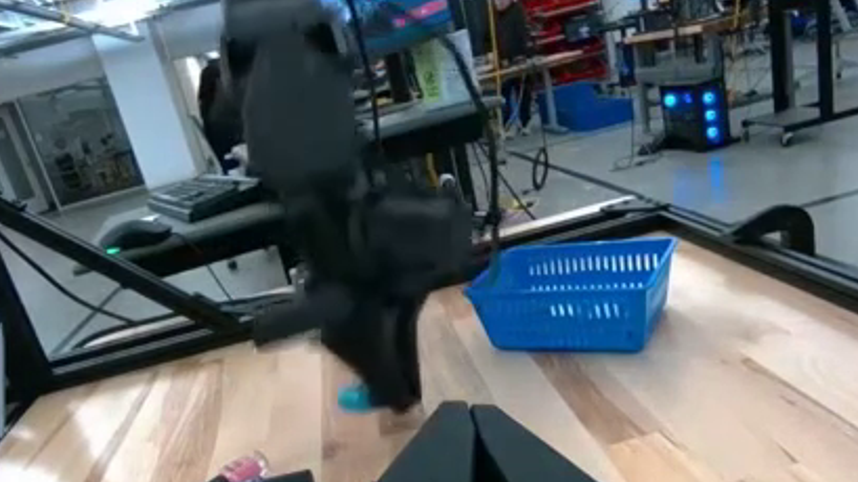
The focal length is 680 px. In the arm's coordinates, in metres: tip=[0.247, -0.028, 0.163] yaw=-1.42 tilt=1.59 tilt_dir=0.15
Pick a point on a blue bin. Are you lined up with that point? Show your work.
Blue bin: at (575, 296)
Going straight down, the gripper lands: below the image
Gap right in the image: about 0.089 m
Gap up in the image: about 0.394 m
Image right, in the arm's axes = (cos(yaw), sin(yaw)) = (cos(-1.42), sin(-1.42)) = (0.150, -0.989)
Image up, in the arm's axes = (-sin(yaw), cos(yaw)) = (0.989, 0.150)
Move = gap right * image right + gap up * image up = 0.089 * (0.150, -0.989) + 0.394 * (0.989, 0.150) = (0.403, -0.029) m
New position = tip + move = (0.247, -0.028) + (0.403, -0.029) = (0.650, -0.057) m
Distance to move = sqrt(0.403^2 + (-0.029)^2) = 0.404 m
Lined up (within 0.02 m)? 0.404 >= 0.02, so no
